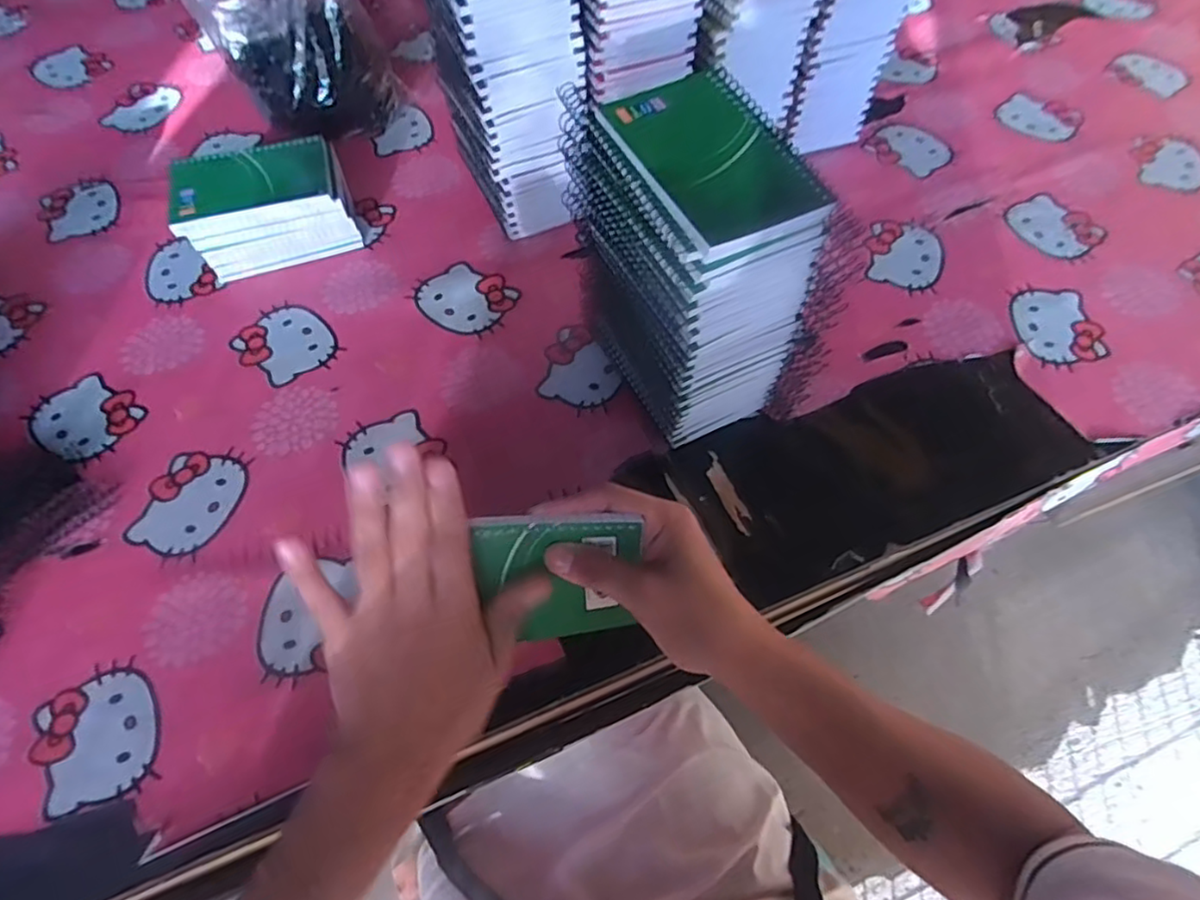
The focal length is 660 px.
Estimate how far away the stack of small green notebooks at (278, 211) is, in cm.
60.0
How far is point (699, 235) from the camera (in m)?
0.405
